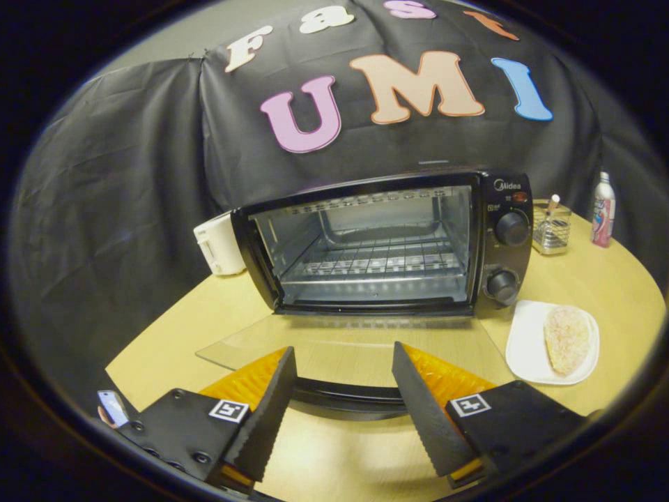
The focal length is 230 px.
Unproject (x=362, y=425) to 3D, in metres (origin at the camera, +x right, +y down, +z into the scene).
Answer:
(0.023, 0.192, 0.155)

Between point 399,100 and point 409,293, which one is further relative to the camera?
point 399,100

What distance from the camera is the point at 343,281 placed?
1.093 ft

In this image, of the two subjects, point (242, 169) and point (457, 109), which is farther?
point (242, 169)

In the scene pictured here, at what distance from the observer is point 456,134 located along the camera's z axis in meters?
0.508

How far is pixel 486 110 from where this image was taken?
42.4cm

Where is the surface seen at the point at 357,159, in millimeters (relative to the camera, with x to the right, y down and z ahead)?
(67, -330, 660)

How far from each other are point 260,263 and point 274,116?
0.691 meters

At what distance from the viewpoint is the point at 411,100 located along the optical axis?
1.625 feet

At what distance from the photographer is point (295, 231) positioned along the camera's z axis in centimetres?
36.3

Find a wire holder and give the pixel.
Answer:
(551,230)

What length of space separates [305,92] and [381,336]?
81.8cm

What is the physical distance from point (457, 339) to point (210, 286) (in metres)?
0.583

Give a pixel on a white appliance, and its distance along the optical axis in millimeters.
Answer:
[218,244], 524 millimeters

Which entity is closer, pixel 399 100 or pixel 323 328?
pixel 323 328

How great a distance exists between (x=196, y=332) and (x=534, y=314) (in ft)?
1.846

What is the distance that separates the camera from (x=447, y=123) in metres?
0.500

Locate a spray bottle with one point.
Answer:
(603,209)

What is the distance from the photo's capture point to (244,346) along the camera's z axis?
0.303m

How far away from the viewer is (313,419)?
17.0 cm

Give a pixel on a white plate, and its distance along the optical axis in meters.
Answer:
(527, 341), 0.171 meters

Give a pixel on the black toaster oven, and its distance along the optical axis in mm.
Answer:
[384,240], 437 mm

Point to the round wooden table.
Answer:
(621, 293)
